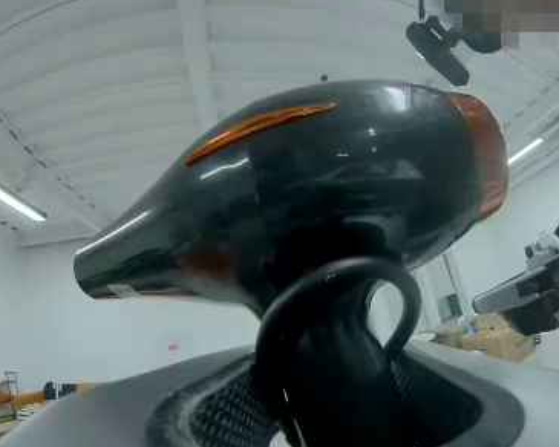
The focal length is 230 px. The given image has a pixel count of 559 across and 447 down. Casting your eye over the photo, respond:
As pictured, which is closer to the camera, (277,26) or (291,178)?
(291,178)

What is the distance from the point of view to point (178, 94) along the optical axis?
164.9cm

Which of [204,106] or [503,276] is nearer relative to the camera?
[204,106]

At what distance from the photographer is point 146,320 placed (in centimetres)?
285.3

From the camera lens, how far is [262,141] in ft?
0.23

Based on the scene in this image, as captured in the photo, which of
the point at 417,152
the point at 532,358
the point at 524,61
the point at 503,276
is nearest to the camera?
the point at 417,152

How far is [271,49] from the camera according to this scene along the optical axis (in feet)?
4.57

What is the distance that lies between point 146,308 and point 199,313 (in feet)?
2.42

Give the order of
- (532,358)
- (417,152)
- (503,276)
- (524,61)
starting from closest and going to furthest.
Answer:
(417,152) → (524,61) → (532,358) → (503,276)

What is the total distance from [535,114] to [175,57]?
406.2cm

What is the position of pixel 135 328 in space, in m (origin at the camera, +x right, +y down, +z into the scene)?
(-1.952, 1.336, 2.800)

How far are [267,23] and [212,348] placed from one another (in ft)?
10.92

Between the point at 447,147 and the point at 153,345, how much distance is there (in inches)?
139.70

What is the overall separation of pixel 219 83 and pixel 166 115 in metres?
0.55

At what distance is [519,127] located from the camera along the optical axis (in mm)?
2026

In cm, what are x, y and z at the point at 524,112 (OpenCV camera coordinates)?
(303.4, -152.7, 176.3)

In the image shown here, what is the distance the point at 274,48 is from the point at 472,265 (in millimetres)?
4672

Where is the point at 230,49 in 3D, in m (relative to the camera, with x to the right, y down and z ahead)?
(-0.374, -1.142, 1.369)

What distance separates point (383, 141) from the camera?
0.06m

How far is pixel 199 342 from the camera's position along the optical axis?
2820 mm

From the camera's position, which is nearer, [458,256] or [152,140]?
[152,140]

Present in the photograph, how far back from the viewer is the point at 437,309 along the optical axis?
3.06 meters

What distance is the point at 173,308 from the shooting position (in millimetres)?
2966
